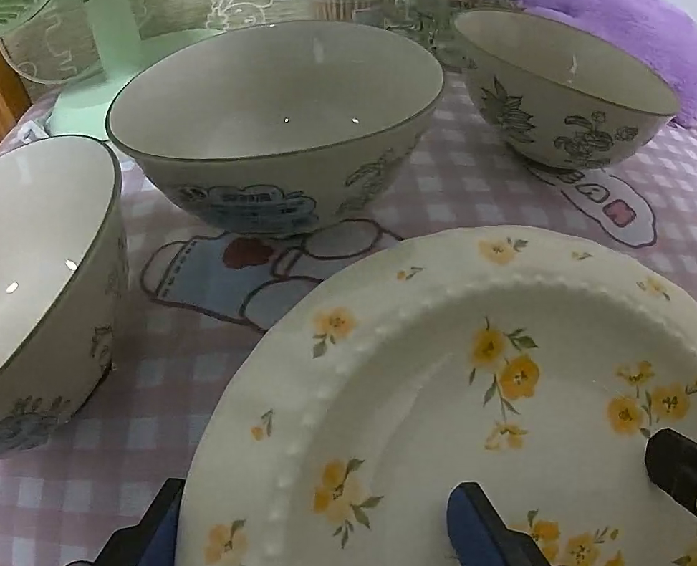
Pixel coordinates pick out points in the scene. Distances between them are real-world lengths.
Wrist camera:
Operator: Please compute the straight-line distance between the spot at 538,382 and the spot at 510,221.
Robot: 0.089 m
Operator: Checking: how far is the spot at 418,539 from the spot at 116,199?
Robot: 0.124 m
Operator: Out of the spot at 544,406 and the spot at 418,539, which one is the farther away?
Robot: The spot at 544,406
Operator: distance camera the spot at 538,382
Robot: 0.133 m
